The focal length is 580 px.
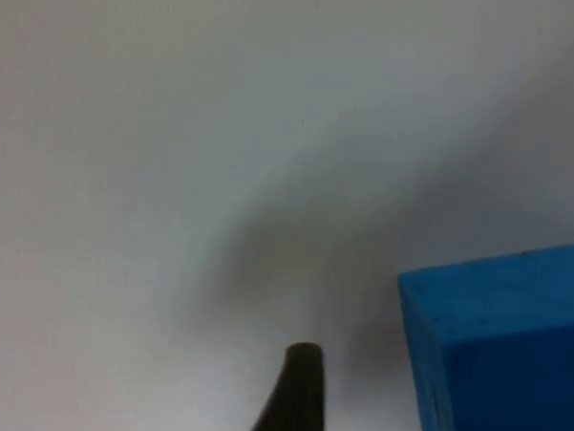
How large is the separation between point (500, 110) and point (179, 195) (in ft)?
0.246

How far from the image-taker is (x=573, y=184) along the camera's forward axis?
13.2cm

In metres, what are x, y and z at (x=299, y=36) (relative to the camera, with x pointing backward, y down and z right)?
(-0.131, -0.040, 0.003)

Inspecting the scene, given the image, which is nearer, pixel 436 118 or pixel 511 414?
pixel 511 414

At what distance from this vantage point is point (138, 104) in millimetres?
133

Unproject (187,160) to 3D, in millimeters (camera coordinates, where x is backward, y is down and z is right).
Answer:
(-134, -13, -23)

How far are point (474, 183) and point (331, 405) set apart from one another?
0.201 ft

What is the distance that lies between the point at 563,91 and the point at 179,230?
9.2cm

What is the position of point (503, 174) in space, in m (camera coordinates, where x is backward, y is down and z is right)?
(-0.132, -0.009, 0.049)

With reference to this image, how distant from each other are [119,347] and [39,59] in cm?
6.8

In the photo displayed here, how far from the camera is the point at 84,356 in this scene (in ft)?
0.454

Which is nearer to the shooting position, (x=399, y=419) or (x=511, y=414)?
(x=511, y=414)

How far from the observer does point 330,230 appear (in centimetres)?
13.4

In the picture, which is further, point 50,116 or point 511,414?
point 50,116

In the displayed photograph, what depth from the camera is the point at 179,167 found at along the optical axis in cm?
13.4

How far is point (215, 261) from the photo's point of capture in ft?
0.445

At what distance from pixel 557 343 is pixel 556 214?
5.5 centimetres

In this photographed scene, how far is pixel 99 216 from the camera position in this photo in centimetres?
13.6

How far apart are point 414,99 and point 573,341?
6.5 cm

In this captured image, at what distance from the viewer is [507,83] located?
0.130 metres

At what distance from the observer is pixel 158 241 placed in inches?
5.34
